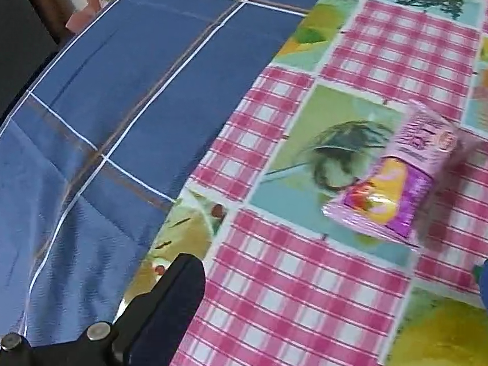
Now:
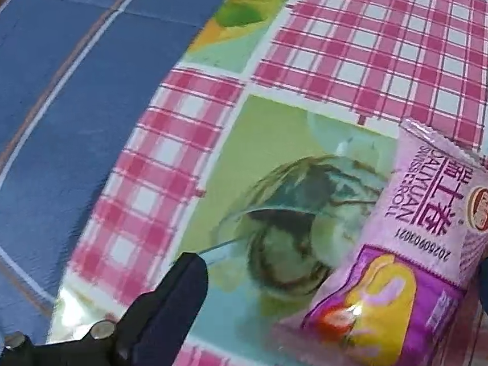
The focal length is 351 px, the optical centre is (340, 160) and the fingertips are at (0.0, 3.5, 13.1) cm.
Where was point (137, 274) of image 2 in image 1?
[241, 181]
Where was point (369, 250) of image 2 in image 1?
[383, 158]
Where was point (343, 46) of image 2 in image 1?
[376, 59]
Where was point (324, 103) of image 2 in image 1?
[363, 91]
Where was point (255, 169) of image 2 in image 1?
[319, 126]
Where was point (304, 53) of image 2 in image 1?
[352, 62]
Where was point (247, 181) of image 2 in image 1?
[314, 132]
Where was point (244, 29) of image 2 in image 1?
[312, 45]
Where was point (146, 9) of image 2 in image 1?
[240, 26]
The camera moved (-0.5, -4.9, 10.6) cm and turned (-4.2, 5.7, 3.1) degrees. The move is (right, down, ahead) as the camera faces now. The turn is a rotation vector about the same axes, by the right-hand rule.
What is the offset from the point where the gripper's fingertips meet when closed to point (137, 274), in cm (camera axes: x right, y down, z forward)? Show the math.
Match in image 1: (241, 181)
Lens distortion: too large to triangulate
Estimated depth: about 13.0 cm
Right of the camera: about -8.9 cm
Down from the camera: about 5.0 cm
Offset = (right, down, depth) - fingertips = (-8.9, 5.0, 13.0) - (0.0, 3.5, 13.1) = (-8.9, 1.5, -0.1) cm
If I closed now, would that point be between the fingertips? no
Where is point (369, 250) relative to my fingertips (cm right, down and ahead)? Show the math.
Match in image 1: (383, 158)
Lens distortion: small
Without the rotation = (383, 158) rotated by (4.2, -5.7, -3.1) degrees = (347, 131)
Parallax in y = 131 - 250 = -119 px
Pixels from centre = 131 - 160 = -29 px
Depth = (focal length * move down - pixels from centre * move ahead) / parallax = (351 * (-4.9) - (-29) * 10.6) / (-119) = (-1719.9 - (-307.4)) / (-119) = -1412.5 / (-119) = 11.9 cm
Right of the camera = (x - centre x) * depth / focal length = (369 - 340) * 11.9 / 351 = 1.0 cm
Down from the camera = (y - centre y) * depth / focal length = (250 - 160) * 11.9 / 351 = 3.1 cm
Offset = (right, down, depth) - fingertips = (1.0, 3.1, 11.9) - (0.0, 3.5, 13.1) = (1.0, -0.4, -1.2) cm
If I closed now, would that point be between the fingertips? yes
